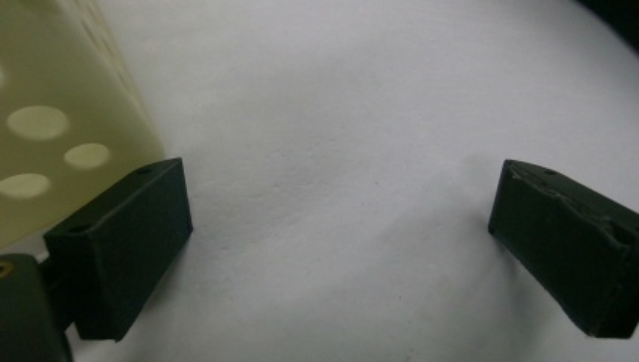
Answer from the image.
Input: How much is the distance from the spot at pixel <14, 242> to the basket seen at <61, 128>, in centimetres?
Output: Roughly 4.5 centimetres.
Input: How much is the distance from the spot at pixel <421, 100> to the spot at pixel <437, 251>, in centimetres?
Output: Roughly 5.5 centimetres.
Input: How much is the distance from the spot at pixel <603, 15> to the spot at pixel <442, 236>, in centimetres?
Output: Roughly 12.9 centimetres.
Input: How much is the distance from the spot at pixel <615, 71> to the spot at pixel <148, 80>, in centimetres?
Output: Roughly 18.0 centimetres.
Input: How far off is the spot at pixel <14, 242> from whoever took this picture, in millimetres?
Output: Roughly 93 millimetres.
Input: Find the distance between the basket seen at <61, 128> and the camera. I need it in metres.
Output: Roughly 0.074 metres.
